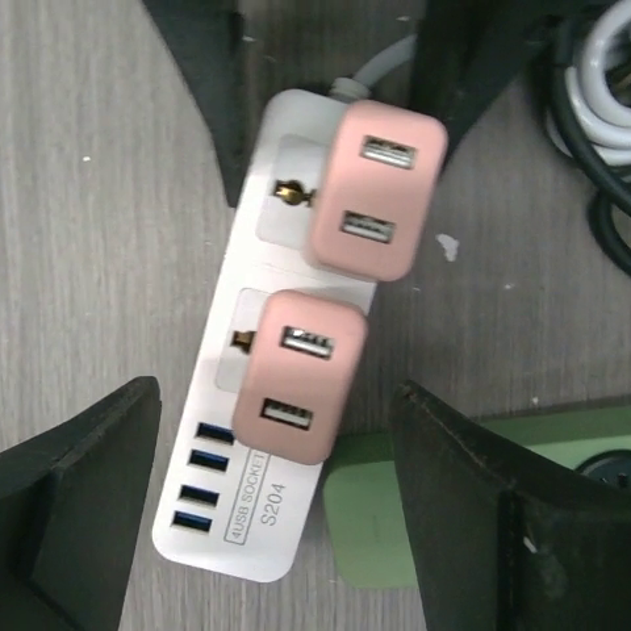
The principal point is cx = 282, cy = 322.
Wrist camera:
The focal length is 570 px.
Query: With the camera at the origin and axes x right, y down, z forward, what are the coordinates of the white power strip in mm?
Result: (-16, 62, 187)
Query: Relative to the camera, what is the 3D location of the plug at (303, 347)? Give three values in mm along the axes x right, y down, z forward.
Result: (5, 6, 137)
